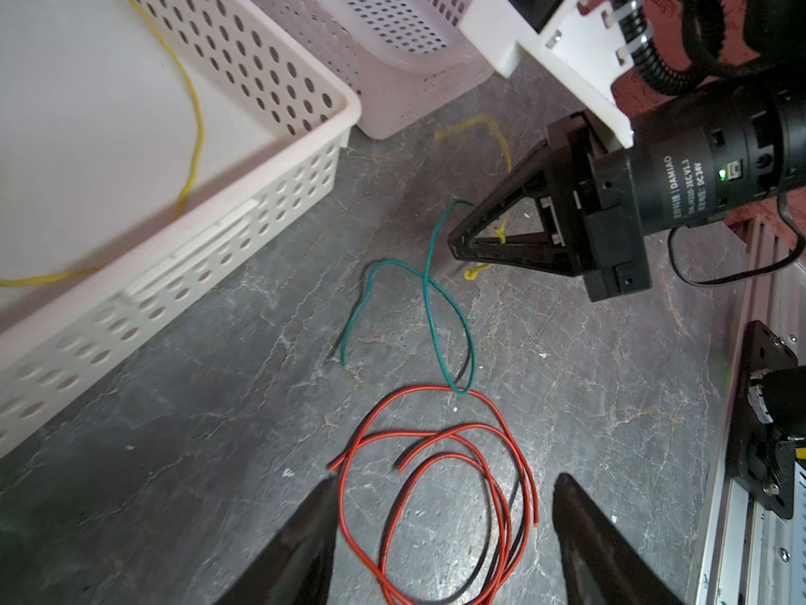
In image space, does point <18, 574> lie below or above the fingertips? below
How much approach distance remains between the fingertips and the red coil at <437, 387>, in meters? 0.130 m
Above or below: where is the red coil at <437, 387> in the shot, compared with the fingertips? above
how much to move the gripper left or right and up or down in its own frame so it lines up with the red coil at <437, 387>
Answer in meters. left 0.006 m; down 0.076 m
